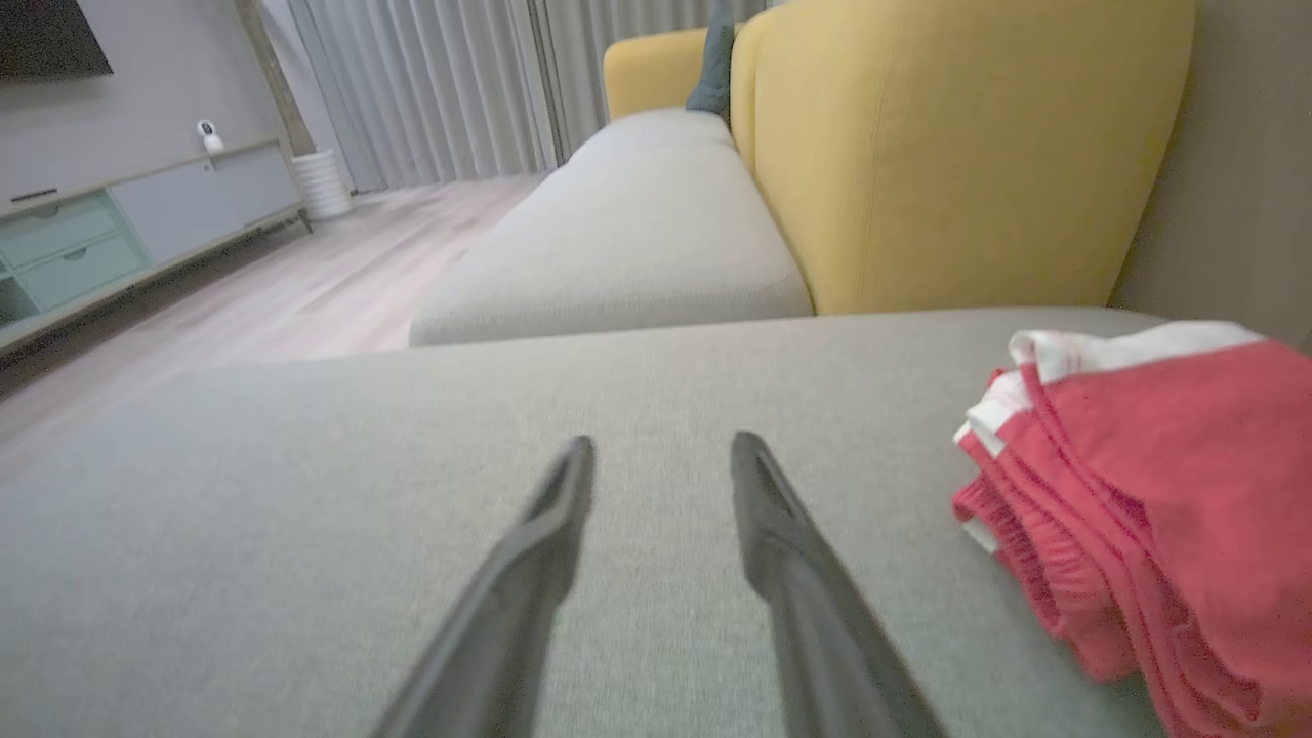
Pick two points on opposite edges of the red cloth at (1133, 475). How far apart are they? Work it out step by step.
Actual size ≈ 12.5 cm
Opposite edges: (1133, 345), (1133, 669)
Apparent size = 669 − 345 = 324 px
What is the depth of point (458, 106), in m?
3.398
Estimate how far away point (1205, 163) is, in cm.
43.3
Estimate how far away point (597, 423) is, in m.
0.342
